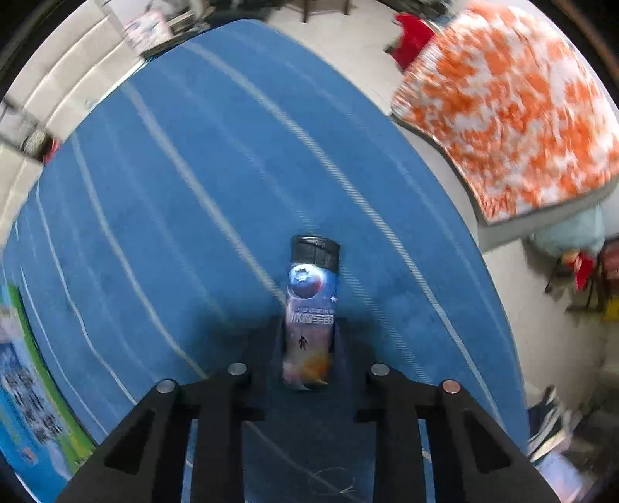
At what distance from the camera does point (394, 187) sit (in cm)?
13.0

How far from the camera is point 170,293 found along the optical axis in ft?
0.384

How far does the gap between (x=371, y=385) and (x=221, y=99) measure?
0.180m

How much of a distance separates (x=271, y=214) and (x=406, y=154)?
93mm

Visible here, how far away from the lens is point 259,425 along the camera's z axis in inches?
4.57

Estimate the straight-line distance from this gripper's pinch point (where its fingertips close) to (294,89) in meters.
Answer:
0.153

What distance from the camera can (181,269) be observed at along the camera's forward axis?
11.8cm

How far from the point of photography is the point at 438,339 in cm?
12.6

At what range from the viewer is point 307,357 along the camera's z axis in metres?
0.110

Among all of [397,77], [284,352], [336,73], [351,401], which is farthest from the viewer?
[397,77]

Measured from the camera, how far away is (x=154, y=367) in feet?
0.371

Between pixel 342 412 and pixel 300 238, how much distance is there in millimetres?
103

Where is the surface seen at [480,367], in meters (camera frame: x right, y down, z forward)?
(0.127, 0.076, 0.127)

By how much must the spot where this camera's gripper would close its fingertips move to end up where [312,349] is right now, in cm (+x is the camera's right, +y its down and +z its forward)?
(0.1, 0.5, -1.9)

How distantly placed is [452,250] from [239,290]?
129 millimetres

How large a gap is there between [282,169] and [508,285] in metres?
0.752

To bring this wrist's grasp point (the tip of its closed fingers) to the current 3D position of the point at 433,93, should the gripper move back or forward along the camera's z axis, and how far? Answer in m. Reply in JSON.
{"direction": "forward", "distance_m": 0.204}

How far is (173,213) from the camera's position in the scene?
120 mm

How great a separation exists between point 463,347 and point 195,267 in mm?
173

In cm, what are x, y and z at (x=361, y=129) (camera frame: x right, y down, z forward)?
(3.4, -8.4, 13.1)

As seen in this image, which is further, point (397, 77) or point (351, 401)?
point (397, 77)

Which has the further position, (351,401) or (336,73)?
(336,73)

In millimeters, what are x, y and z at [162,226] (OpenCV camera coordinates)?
(-83, -21, 119)

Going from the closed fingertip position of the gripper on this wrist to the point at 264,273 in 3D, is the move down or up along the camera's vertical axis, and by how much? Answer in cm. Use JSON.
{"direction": "up", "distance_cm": 3.1}

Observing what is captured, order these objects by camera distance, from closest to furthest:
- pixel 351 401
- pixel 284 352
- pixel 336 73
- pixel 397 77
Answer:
pixel 351 401, pixel 284 352, pixel 336 73, pixel 397 77

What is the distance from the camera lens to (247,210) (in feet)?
0.404
